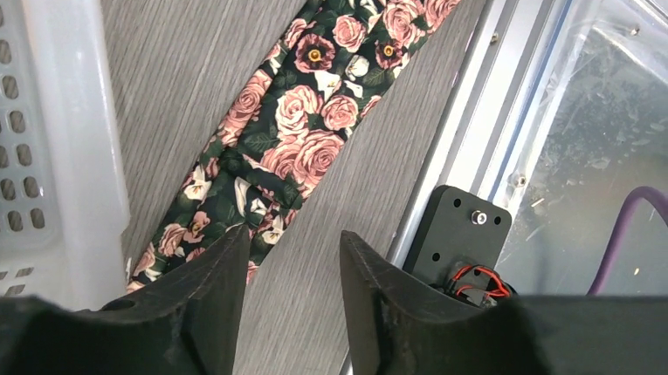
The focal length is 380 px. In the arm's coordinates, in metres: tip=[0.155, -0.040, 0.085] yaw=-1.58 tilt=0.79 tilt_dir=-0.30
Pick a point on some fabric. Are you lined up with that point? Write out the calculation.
Fabric: at (332, 65)
Where the gripper would land if lowered vertically: (259, 210)
Offset right in the image ≈ 0.044 m
Offset up in the image ≈ 0.085 m
Image right, in the arm's axes = (cos(yaw), sin(yaw)) = (cos(-1.58), sin(-1.58)) = (-0.009, -1.000)
Image up, in the arm's axes = (-sin(yaw), cos(yaw)) = (1.000, -0.009)
Move = offset right * image right + offset up * image up = 0.044 * (-0.009, -1.000) + 0.085 * (1.000, -0.009) = (0.085, -0.045) m
New position = tip + move = (0.155, -0.040) + (0.085, -0.045) = (0.240, -0.085) m
Distance to move = sqrt(0.085^2 + (-0.045)^2) = 0.096 m
Lined up (within 0.02 m)? 0.096 >= 0.02, so no
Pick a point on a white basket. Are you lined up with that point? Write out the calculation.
White basket: at (54, 259)
Where the gripper would land if lowered vertically: (259, 210)
Offset right in the image ≈ -0.108 m
Offset up in the image ≈ -0.022 m
Image right, in the arm's axes = (cos(yaw), sin(yaw)) = (cos(-1.58), sin(-1.58)) = (-0.009, -1.000)
Image up, in the arm's axes = (-sin(yaw), cos(yaw)) = (1.000, -0.009)
Move = offset right * image right + offset up * image up = -0.108 * (-0.009, -1.000) + (-0.022) * (1.000, -0.009) = (-0.021, 0.108) m
New position = tip + move = (0.155, -0.040) + (-0.021, 0.108) = (0.134, 0.068) m
Distance to move = sqrt((-0.021)^2 + 0.108^2) = 0.110 m
Lined up (within 0.02 m)? 0.110 >= 0.02, so no
